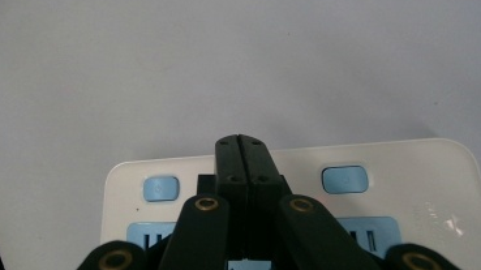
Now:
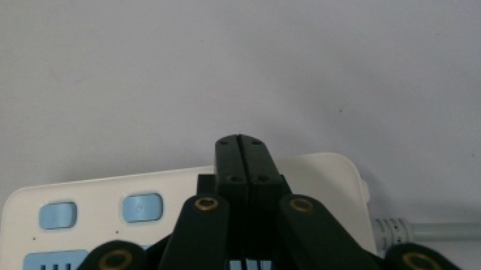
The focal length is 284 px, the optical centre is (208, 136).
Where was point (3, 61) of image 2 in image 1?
[89, 51]
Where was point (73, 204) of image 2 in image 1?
[175, 178]
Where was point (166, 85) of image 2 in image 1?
[251, 74]
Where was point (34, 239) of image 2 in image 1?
[137, 210]
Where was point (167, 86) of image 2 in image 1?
[252, 76]
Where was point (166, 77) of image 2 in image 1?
[251, 67]
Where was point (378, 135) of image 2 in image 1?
[477, 126]
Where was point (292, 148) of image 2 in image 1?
[383, 137]
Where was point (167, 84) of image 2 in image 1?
[252, 73]
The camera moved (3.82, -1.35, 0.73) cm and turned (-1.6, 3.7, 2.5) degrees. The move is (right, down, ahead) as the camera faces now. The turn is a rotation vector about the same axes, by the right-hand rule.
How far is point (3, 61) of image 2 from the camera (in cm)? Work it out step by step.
Match in image 1: (89, 51)
Lens distortion: small
Corrected for the turn = (89, 51) rotated by (1.6, -3.7, -2.5) degrees = (62, 45)
Disparity in x = 62 − 3 = 59 px
Pixels from centre = 62 − 208 = -146 px
Depth = (focal length × move right − pixels from centre × move ahead) ÷ disparity = (284 × 3.82 − (-146) × 0.73) ÷ 59 = (1084.88 − (-106.58)) ÷ 59 = 1191.46 ÷ 59 = 20.2 cm
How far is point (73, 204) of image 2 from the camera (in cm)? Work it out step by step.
Match in image 1: (175, 178)
Lens distortion: small
Corrected for the turn = (175, 178) rotated by (1.6, -3.7, -2.5) degrees = (158, 172)
Disparity in x = 158 − 73 = 85 px
Pixels from centre = 158 − 208 = -50 px
Depth = (focal length × move right − pixels from centre × move ahead) ÷ disparity = (284 × 3.82 − (-50) × 0.73) ÷ 85 = (1084.88 − (-36.5)) ÷ 85 = 1121.38 ÷ 85 = 13.2 cm
